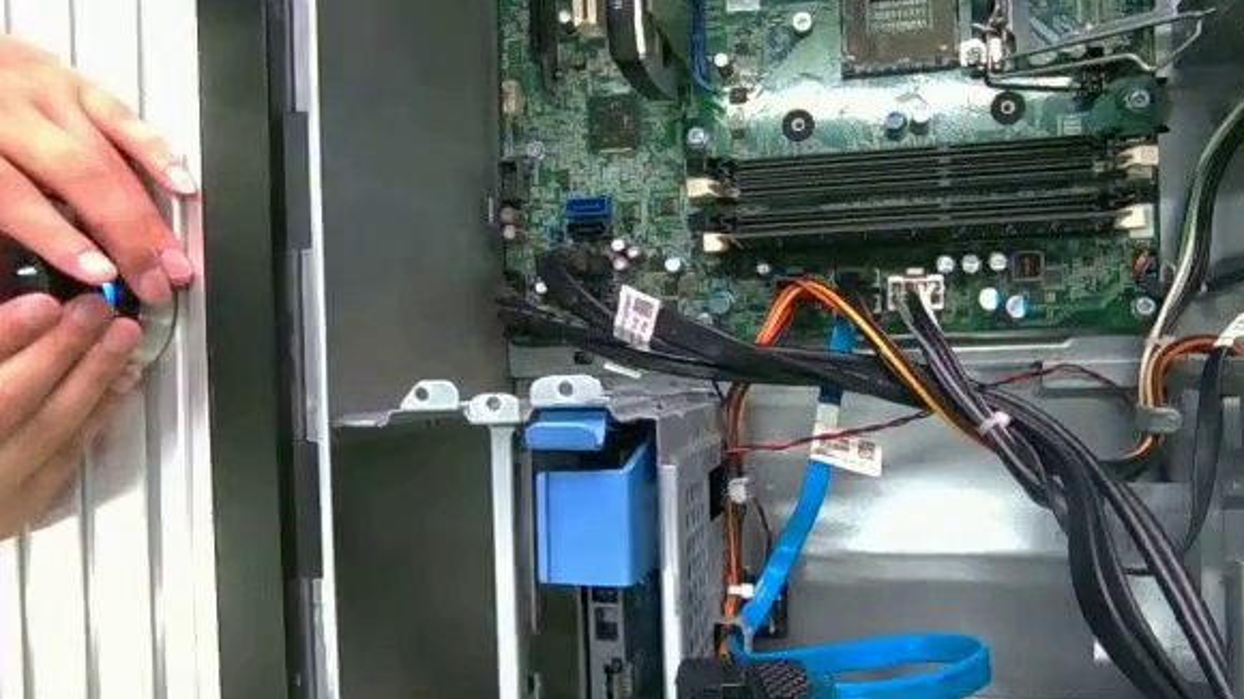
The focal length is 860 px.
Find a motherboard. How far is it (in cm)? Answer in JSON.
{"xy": [846, 65], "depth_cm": 31.7}
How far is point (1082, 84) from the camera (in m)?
0.298
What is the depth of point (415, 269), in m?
0.268
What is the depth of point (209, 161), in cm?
19.5
